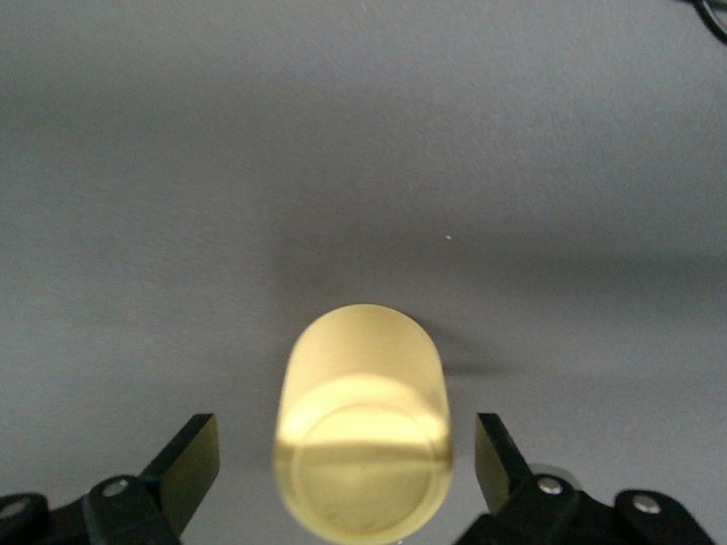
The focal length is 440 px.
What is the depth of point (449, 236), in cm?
21.2
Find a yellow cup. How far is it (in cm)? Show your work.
Position in the image: (361, 462)
Opposite edges: (277, 424), (449, 424)
Span in the image = 449 − 277 = 172 px
Physical span ≈ 5.6 cm
Distance = focal length × physical span ÷ span in the image = 440 × 5.6 ÷ 172 = 14.3 cm
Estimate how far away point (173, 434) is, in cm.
22.1
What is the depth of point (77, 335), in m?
0.216
